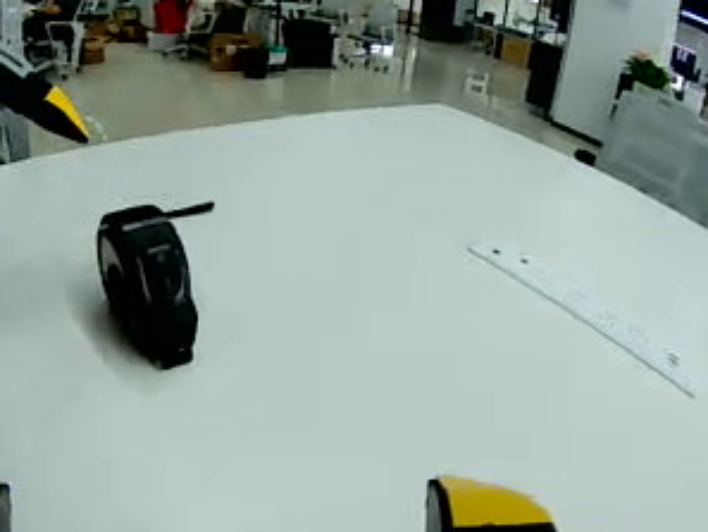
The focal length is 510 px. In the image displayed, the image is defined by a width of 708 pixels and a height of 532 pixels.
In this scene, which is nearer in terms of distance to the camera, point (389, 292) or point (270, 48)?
point (389, 292)

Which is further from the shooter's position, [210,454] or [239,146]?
[239,146]

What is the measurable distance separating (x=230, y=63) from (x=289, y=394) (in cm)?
462.7

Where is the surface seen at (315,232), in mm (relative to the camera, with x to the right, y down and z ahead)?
(-38, -33, 507)

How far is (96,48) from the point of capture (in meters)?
3.961

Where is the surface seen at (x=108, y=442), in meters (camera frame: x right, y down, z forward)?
(-0.133, 0.102, 0.247)

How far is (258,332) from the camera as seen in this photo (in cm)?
36.0

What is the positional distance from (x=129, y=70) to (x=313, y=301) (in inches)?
177.58

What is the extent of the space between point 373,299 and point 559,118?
16.978ft

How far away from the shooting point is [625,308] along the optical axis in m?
0.500

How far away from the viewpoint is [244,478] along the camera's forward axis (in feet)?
0.829

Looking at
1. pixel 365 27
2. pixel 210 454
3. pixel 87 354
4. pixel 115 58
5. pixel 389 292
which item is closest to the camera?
pixel 210 454

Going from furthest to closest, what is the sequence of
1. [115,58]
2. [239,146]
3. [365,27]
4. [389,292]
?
[365,27] > [115,58] > [239,146] > [389,292]

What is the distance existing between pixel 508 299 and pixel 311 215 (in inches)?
8.82

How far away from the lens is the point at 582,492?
0.285m

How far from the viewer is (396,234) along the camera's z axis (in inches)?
21.09

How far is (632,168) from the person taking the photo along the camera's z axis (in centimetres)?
139.5

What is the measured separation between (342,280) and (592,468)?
26.0cm

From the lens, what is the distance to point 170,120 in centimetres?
298.9

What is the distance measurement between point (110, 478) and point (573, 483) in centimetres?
28.4

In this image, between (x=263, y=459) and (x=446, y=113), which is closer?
(x=263, y=459)

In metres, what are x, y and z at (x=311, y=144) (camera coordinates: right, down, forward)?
(-0.061, -0.182, 0.744)

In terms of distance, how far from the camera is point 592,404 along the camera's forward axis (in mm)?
360
